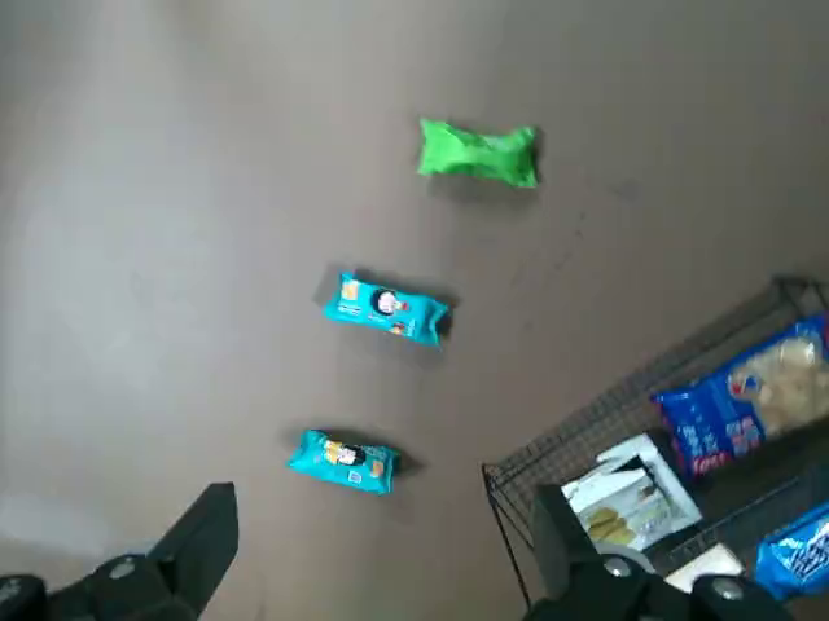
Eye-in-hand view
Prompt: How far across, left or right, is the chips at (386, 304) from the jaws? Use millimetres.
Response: Left 25 millimetres.

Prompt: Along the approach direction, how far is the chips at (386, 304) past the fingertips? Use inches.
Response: About 15.4 inches.

